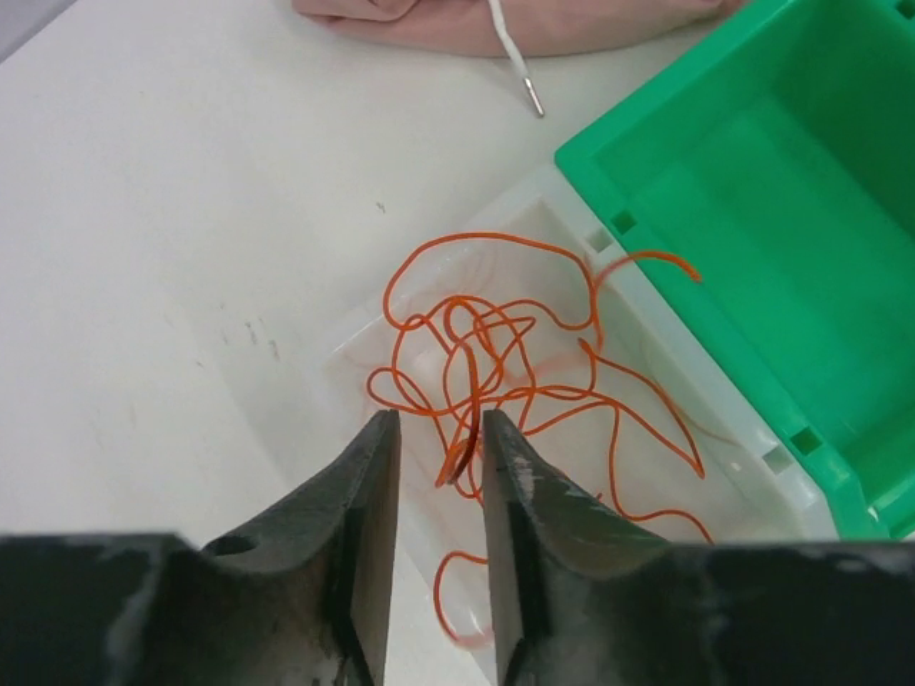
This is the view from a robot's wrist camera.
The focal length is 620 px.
Give the distance from the end effector fingertips to the pink cloth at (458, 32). I need it in centimeters. Tell me briefly. Roughly 22.2 cm.
Sideways, where's the green box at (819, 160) compared to the fingertips, in centimeters? Answer in a sentence. My estimate is 16.4 cm right.
How far must the jaws travel forward to reach the level of the green box, in centimeters? Answer in a sentence. It's 15.0 cm.
